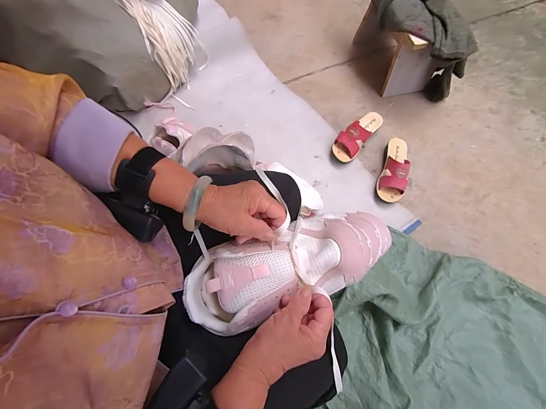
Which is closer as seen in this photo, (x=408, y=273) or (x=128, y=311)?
(x=128, y=311)

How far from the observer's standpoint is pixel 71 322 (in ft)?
0.608

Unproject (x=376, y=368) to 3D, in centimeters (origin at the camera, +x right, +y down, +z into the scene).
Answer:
(25.1, 39.6, 63.2)

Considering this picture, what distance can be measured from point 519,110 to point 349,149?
681mm

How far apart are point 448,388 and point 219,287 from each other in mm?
687

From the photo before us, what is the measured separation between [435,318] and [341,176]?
1.541 feet

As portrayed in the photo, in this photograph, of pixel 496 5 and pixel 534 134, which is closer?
pixel 534 134

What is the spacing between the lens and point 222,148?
43.6cm

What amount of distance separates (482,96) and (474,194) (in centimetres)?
41.7

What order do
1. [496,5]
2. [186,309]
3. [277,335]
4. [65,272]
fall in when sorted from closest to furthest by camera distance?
[65,272] → [277,335] → [186,309] → [496,5]

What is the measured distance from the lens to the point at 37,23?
67.9 cm

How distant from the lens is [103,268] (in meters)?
0.208

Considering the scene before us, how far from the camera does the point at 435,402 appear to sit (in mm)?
628

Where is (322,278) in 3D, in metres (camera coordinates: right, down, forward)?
(0.067, 0.100, 0.353)

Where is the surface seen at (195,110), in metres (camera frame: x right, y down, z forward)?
(-0.277, -0.334, 0.929)

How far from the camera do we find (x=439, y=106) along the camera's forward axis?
37.45 inches

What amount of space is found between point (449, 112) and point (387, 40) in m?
0.364

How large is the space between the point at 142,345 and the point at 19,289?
0.108 m

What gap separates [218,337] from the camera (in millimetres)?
348

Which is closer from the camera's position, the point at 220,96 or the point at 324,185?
the point at 324,185

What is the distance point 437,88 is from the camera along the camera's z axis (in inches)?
35.73

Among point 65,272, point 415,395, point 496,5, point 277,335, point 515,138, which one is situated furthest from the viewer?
point 496,5

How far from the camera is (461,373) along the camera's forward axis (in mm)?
661
